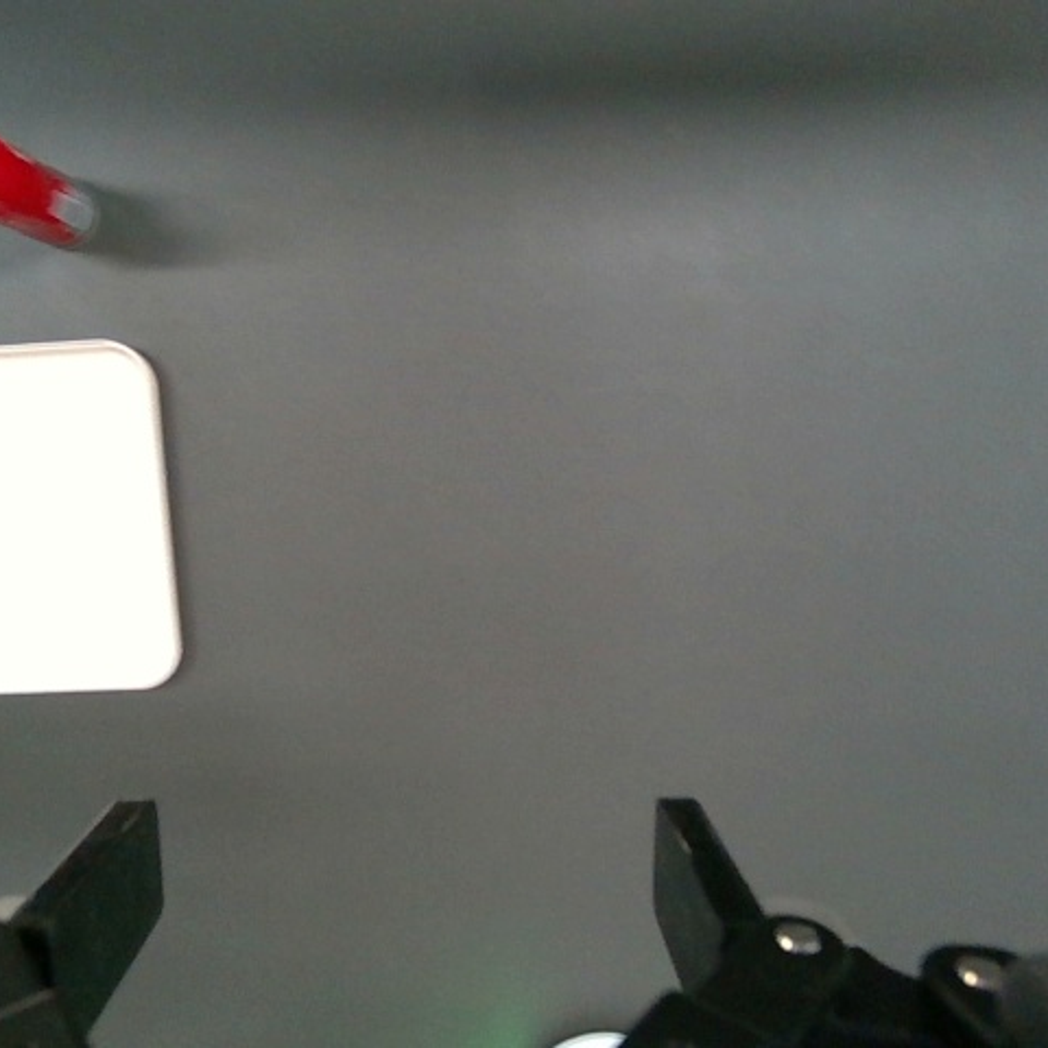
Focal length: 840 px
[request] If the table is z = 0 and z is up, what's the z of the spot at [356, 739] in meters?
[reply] Its height is 0.000m.
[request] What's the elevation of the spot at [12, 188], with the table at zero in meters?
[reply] Its height is 0.099m.
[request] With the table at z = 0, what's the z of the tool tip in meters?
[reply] The tips are 0.481m up.
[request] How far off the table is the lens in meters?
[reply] The camera is at 0.628m.
